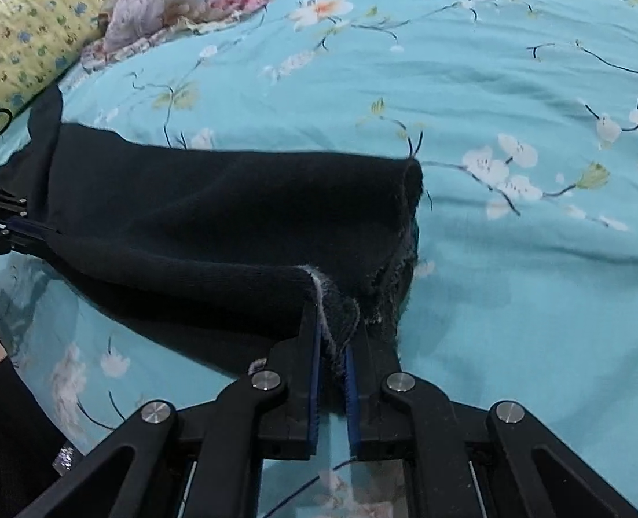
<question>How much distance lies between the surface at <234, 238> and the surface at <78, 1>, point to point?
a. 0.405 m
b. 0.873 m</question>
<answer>b. 0.873 m</answer>
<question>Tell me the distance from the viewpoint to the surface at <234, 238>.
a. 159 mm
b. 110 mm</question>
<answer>a. 159 mm</answer>
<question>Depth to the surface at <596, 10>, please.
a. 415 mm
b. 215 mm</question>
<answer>b. 215 mm</answer>
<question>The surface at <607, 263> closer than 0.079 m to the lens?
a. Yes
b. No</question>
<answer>b. No</answer>
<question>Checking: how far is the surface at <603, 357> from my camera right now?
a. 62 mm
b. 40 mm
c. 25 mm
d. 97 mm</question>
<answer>d. 97 mm</answer>
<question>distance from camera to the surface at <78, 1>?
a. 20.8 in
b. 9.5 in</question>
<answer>a. 20.8 in</answer>
